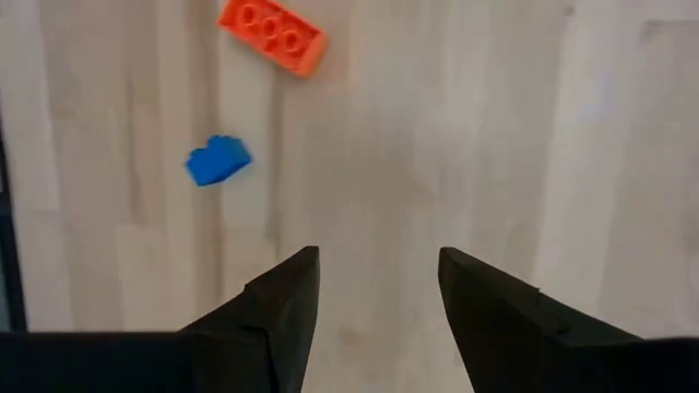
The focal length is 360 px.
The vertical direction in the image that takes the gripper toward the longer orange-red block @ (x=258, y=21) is up.
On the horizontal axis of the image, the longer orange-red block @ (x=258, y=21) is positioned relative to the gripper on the left.
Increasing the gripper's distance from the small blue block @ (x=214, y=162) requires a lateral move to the right.
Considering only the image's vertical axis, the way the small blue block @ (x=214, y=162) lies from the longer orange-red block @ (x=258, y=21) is down.
